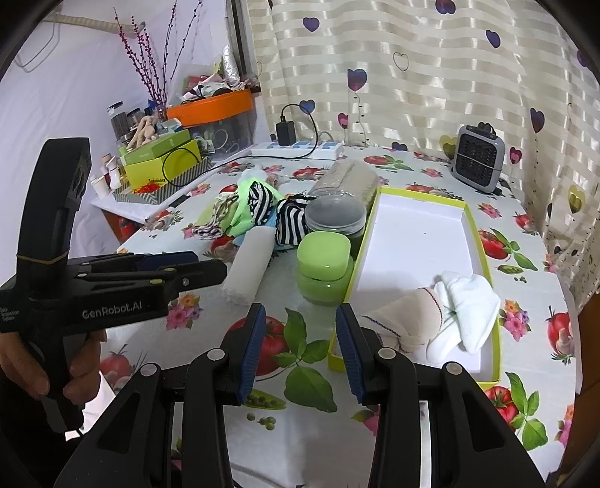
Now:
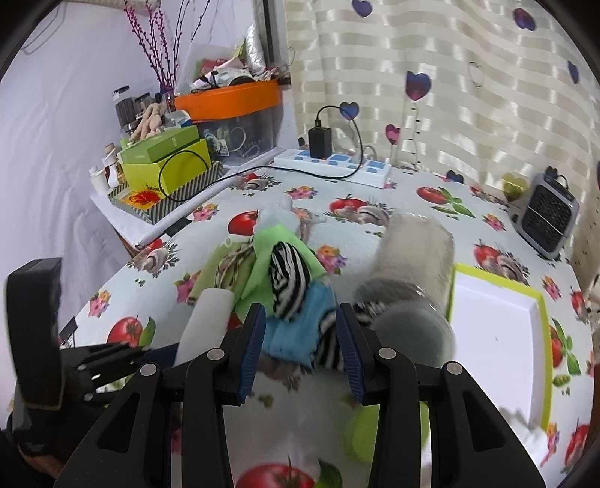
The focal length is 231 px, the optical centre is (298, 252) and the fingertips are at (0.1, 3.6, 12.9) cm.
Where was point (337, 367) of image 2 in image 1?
[293, 242]
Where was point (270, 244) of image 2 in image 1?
[248, 186]
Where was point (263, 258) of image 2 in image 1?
[244, 195]
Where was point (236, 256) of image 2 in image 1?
[226, 199]
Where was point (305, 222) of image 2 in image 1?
[273, 180]
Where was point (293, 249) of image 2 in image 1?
[263, 186]
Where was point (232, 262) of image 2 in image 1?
[223, 202]
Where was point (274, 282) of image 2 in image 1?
[251, 205]
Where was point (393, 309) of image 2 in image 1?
[322, 198]
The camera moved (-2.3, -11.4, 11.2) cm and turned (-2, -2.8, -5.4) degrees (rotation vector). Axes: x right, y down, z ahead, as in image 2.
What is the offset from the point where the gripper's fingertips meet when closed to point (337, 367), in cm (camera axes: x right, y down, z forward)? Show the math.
In image 1: (293, 242)
Lens distortion: too large to triangulate
Depth by eye ≈ 16.6 cm
Right of the camera ≈ 3.1 cm
Down from the camera ≈ 9.2 cm
From the fingertips = (right, down, depth) - fingertips = (3.1, 9.2, 16.6) - (0.1, 3.6, 12.9) = (3.0, 5.6, 3.7) cm
Would the fingertips close on that exact spot? no
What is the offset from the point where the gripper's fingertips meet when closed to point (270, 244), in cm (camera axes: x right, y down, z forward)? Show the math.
In image 1: (248, 186)
Lens distortion: small
Corrected for the turn = (248, 186) rotated by (2, 2.8, 5.4) degrees = (266, 174)
Shift in y = 174 - 244 = -70 px
Pixels from centre = 174 - 252 = -78 px
Depth = (focal length · move down - pixels from centre · move ahead) / shift = (231 · (-11.4) - (-78) · 11.2) / (-70) = (-2633.4 - (-873.6)) / (-70) = -1759.8 / (-70) = 25.1 cm
Right of the camera = (x - centre x) · depth / focal length = (270 - 298) · 25.1 / 231 = -3.0 cm
Down from the camera = (y - centre y) · depth / focal length = (244 - 252) · 25.1 / 231 = -0.9 cm
From the fingertips = (right, down, depth) - fingertips = (-3.0, -0.9, 25.1) - (0.1, 3.6, 12.9) = (-3.1, -4.5, 12.2) cm
Would the fingertips close on that exact spot? no
